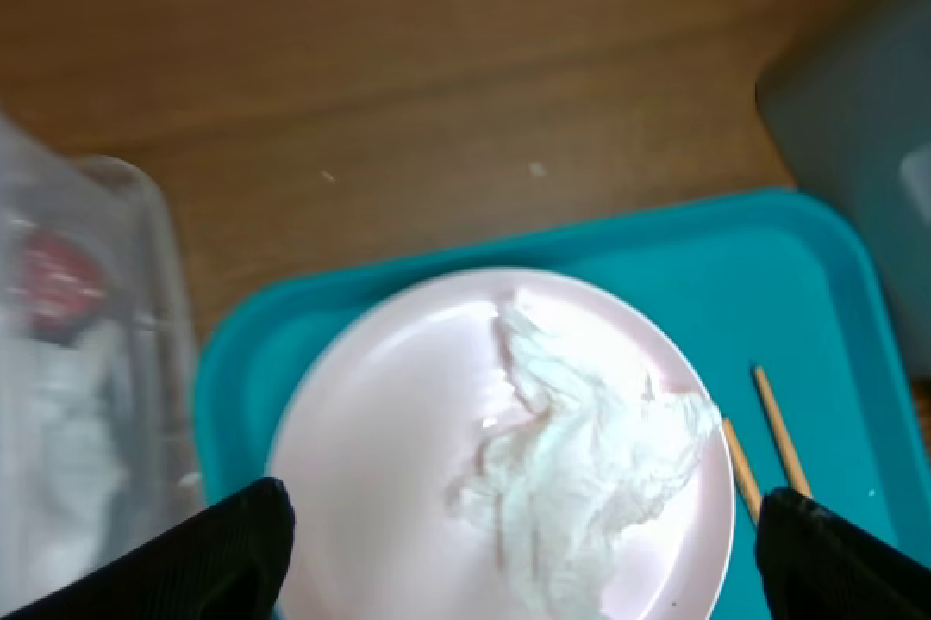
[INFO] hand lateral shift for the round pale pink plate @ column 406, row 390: Left 5.0 cm.
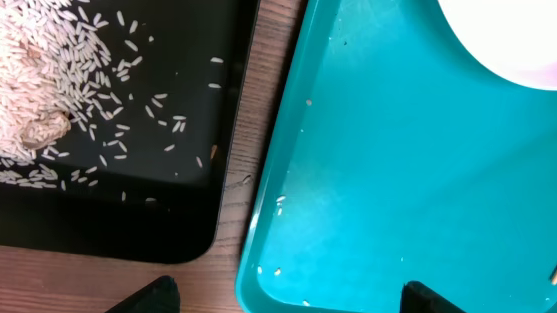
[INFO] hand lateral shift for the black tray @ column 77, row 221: Left 12.3 cm.
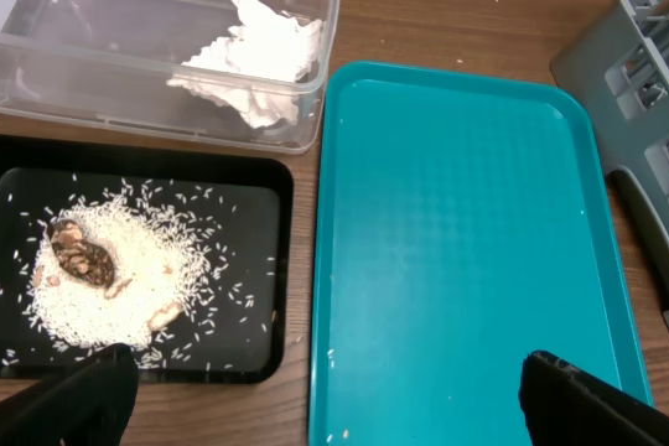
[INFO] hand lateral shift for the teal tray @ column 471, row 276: Right 13.4 cm.
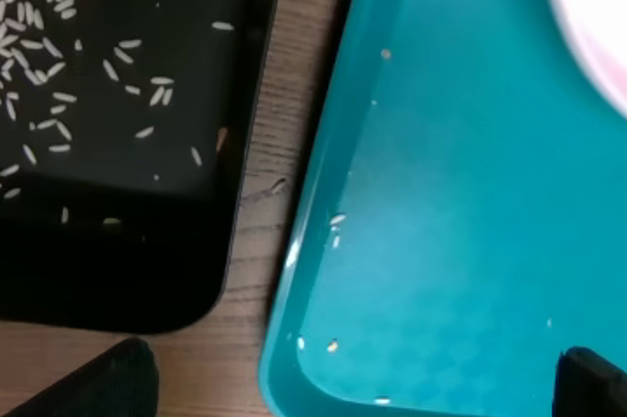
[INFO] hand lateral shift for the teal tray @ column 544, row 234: Right 7.5 cm.
